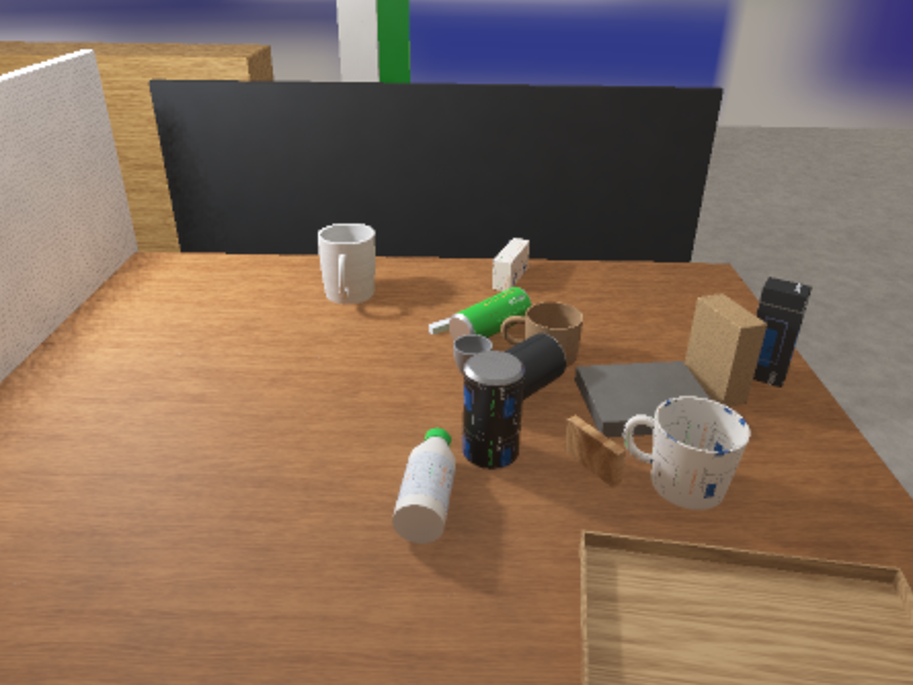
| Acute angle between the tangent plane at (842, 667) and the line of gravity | 90° |
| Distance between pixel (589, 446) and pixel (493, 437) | 11 cm |
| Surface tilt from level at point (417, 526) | 90° |
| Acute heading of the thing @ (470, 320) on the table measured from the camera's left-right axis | 45° |
